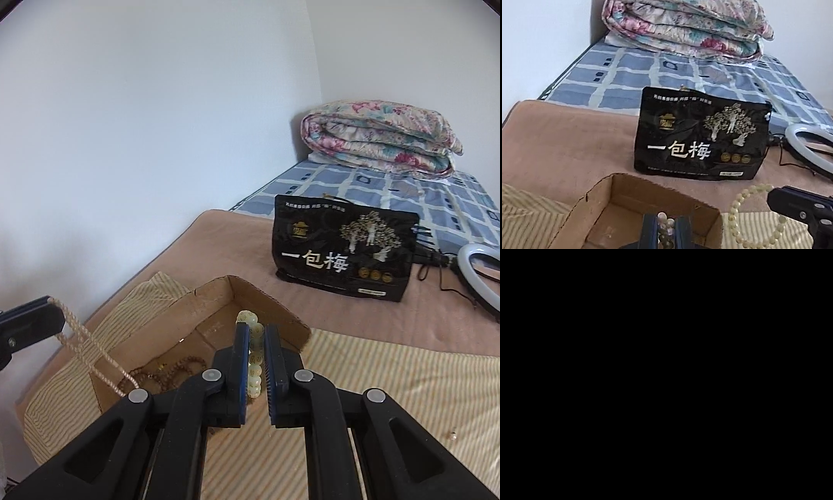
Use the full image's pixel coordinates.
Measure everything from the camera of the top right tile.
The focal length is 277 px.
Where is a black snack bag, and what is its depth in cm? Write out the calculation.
Location: (701, 135)
Endpoints: (698, 179), (707, 93)
Size in pixels = sqrt((707 - 698)**2 + (179 - 93)**2) = 86 px
Actual size ~ 15.4 cm
Depth = focal length * actual size / size in pixels = 277 * 15.4 / 86 = 49.6 cm
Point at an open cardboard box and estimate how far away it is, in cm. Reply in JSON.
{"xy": [710, 218], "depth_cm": 36.8}
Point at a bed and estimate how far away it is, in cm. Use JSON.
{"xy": [574, 140], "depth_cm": 52.5}
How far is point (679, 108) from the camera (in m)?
0.453
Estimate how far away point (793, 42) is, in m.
1.533
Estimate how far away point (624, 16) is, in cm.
103.3
